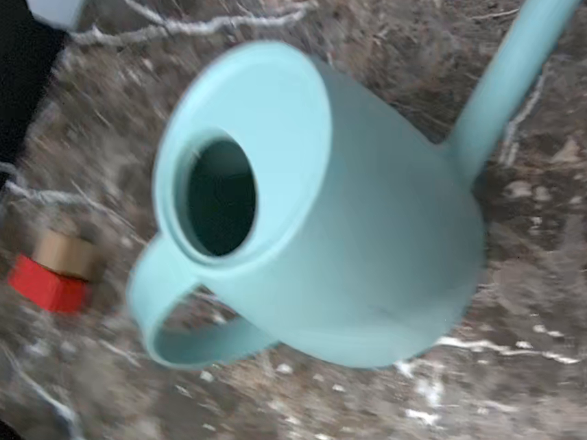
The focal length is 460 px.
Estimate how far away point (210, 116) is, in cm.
18.1
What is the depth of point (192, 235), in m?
0.188
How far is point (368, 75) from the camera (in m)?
0.352
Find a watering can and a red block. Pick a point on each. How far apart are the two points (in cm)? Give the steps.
Watering can: at (318, 213), depth ≈ 16.0 cm
Red block: at (57, 292), depth ≈ 40.1 cm
Difference in the image plane ≈ 25.0 cm
Depth difference = 40.1 − 16.0 = 24.1 cm
Distance = √(difference in the image plane² + depth difference²) = √(25.0² + 24.1²) = 34.7 cm
